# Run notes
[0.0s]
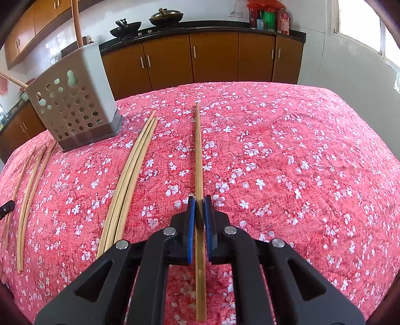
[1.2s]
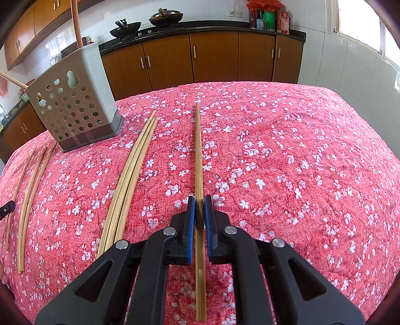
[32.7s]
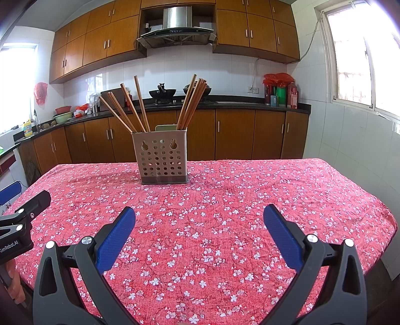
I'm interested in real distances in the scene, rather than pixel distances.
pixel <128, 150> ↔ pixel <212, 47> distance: 171 cm
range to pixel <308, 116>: 150 cm
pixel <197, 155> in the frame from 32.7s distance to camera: 166 cm
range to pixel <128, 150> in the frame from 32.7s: 159 cm
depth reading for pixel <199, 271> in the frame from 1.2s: 9 cm
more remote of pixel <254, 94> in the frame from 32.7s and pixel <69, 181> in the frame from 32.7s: pixel <254, 94> in the frame from 32.7s
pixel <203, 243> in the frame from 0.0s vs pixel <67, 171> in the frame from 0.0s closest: pixel <203, 243> in the frame from 0.0s
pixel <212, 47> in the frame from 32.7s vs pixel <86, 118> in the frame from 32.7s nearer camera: pixel <86, 118> in the frame from 32.7s
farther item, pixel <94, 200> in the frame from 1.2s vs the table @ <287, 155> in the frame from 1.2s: the table @ <287, 155> in the frame from 1.2s
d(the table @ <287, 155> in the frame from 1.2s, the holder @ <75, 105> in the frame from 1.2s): 29 cm
